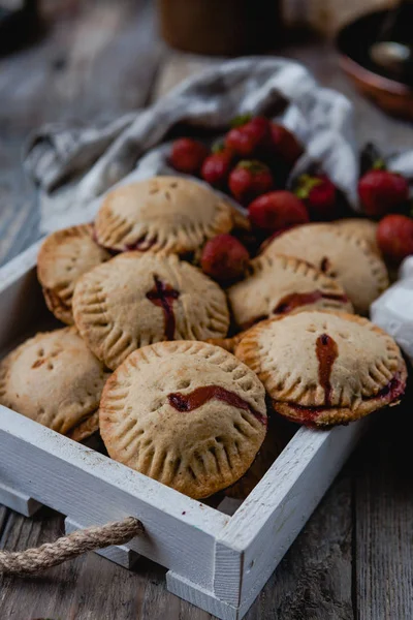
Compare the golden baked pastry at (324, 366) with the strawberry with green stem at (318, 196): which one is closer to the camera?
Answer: The golden baked pastry
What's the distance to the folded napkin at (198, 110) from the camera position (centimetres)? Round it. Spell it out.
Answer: Seventy-nine centimetres
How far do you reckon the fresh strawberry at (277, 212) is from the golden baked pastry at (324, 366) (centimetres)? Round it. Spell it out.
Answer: Fourteen centimetres
